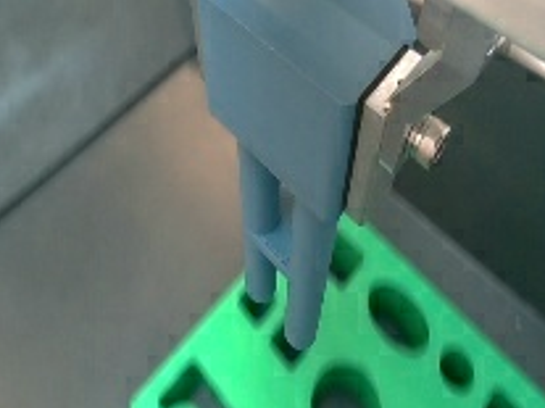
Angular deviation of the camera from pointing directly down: 36°
